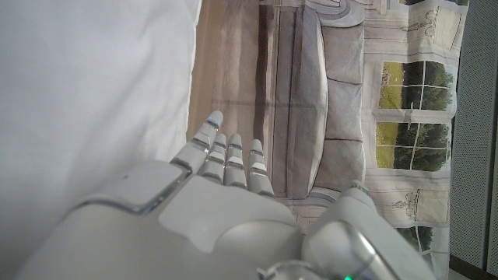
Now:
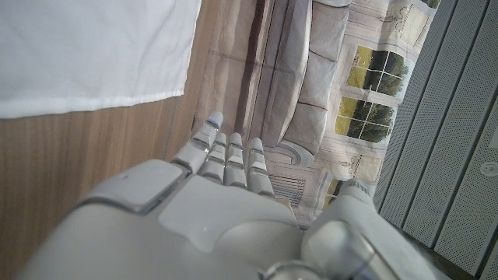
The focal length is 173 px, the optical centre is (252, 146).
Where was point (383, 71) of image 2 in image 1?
[423, 85]
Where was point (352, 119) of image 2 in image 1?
[396, 146]
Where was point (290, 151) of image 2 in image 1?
[326, 199]
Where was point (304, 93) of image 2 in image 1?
[331, 127]
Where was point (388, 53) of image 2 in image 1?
[424, 63]
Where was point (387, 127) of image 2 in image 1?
[445, 149]
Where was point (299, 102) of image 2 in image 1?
[327, 138]
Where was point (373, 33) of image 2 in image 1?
[398, 46]
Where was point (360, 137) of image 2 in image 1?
[412, 167]
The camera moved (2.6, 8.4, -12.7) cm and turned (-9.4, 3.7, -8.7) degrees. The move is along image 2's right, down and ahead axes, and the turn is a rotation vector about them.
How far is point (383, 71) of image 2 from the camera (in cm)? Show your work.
Match in image 1: (423, 85)
Lens distortion: small, but non-square pixels can throw off triangulation
Estimated depth ~ 71.0 cm
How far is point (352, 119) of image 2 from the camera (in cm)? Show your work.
Match in image 1: (396, 146)
Lens distortion: small
Corrected for the turn = (396, 146) rotated by (9.4, -3.7, 8.7) degrees = (379, 138)
Shift in x = 379 - 352 = 27 px
Pixels from centre = 379 - 252 = 127 px
Depth = (focal length * move right - pixels from centre * move ahead) / shift = (173 * 2.6 - 127 * (-12.7)) / 27 = (449.8 - (-1612.9)) / 27 = 2062.7 / 27 = 76.4 cm
